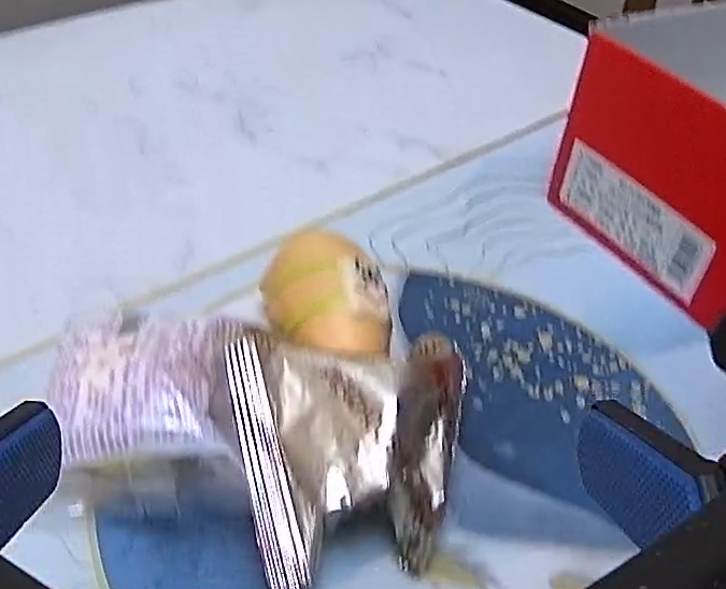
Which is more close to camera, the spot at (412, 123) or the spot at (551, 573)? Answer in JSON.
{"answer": "spot at (551, 573)"}
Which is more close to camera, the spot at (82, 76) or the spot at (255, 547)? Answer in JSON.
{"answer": "spot at (255, 547)"}
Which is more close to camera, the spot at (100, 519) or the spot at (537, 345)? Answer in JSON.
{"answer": "spot at (100, 519)"}
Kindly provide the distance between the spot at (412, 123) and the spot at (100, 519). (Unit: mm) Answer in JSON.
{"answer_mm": 329}
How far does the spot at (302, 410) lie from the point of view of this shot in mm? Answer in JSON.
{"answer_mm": 266}
